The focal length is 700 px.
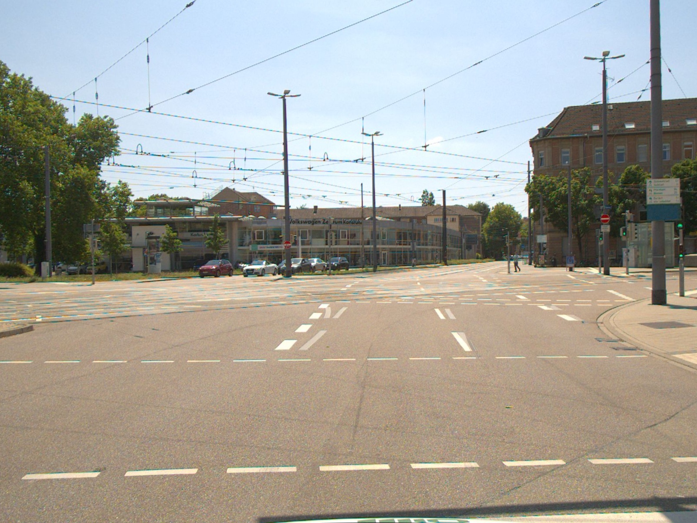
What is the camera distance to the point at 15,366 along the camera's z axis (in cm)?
1034

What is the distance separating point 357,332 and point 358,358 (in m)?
3.81

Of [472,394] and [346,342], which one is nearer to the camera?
[472,394]

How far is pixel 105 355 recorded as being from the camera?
38.1ft

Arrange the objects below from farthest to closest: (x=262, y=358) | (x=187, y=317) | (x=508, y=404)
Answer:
(x=187, y=317), (x=262, y=358), (x=508, y=404)

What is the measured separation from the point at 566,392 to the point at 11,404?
245 inches

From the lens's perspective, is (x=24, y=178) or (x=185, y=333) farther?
(x=24, y=178)

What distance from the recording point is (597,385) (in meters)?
8.71

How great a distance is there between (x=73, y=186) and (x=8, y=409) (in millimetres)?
69821

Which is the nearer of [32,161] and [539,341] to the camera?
[539,341]

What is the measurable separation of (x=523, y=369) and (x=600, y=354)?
239 centimetres

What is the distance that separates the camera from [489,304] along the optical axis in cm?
2245

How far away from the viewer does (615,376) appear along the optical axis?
31.0 feet

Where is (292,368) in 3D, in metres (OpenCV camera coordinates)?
(-0.80, 1.48, 10.22)

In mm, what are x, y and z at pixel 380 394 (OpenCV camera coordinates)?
(367, 1462, 8139)

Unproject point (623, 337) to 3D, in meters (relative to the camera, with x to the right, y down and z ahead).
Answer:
(5.62, 1.49, 14.20)

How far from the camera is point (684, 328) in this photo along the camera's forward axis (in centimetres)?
1475

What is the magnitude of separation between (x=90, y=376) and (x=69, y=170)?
64.8m

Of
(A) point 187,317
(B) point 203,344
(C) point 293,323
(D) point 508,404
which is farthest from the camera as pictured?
(A) point 187,317

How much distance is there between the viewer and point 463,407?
738 cm

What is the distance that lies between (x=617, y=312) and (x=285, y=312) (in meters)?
9.22

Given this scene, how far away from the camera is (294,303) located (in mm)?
22737

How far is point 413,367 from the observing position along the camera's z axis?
10.3m
